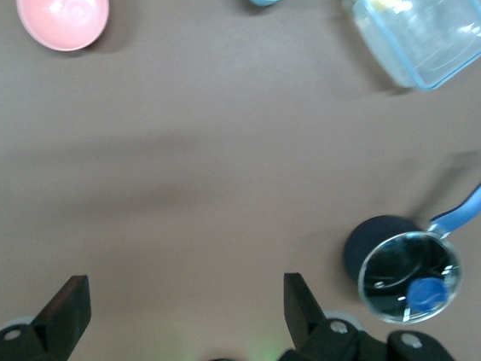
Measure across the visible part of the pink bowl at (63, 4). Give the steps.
Real size ≈ 13.5 cm
Edge pixels: (17, 2), (108, 2)
Size in the image = 108 - 17 = 91 px
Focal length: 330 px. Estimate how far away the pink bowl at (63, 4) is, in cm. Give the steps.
Depth = focal length * real size / size in the image = 330 * 13.5 / 91 = 49.0 cm
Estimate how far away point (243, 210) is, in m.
0.615
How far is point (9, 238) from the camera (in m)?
0.627
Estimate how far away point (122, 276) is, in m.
0.643
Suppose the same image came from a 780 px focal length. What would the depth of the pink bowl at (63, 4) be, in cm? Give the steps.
Depth = focal length * real size / size in the image = 780 * 13.5 / 91 = 115.7 cm
